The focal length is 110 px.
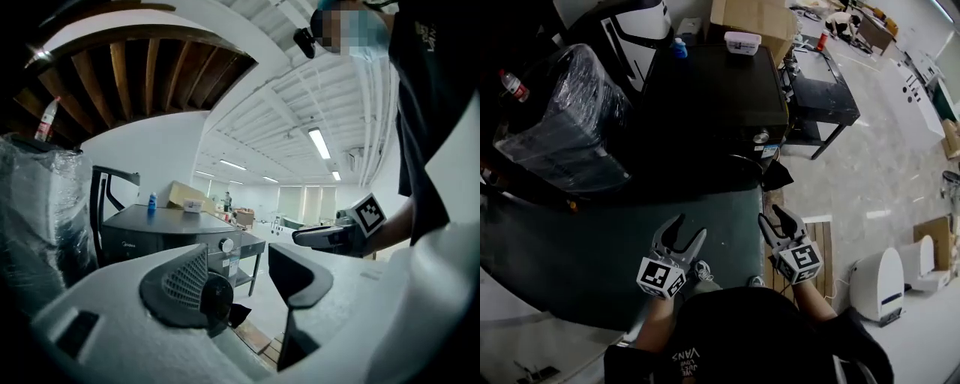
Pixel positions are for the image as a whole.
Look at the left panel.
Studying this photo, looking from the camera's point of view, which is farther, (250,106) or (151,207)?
(250,106)

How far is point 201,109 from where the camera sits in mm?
1704

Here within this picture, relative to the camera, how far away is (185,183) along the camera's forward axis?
1735 millimetres

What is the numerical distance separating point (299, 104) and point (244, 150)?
2.19 metres

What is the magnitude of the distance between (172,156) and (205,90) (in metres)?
1.10

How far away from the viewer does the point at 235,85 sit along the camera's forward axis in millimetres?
1169

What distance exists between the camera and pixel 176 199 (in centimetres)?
105.7

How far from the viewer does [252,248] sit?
1144 mm

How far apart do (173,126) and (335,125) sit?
9.399 ft

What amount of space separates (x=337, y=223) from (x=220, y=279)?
540 millimetres

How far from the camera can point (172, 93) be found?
1.14 metres

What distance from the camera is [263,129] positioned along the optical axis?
8.038ft

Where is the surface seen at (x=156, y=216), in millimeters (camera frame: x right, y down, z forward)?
(-438, 145, 499)

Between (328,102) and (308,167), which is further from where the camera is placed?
(308,167)

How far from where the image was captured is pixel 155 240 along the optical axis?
310 mm

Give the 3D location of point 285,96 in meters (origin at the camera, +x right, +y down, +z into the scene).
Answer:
(0.700, -1.447, 1.403)

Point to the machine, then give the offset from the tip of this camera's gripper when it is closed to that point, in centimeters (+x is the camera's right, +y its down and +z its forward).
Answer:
(169,228), offset (-28.8, 10.3, 27.6)

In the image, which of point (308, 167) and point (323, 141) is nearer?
point (323, 141)
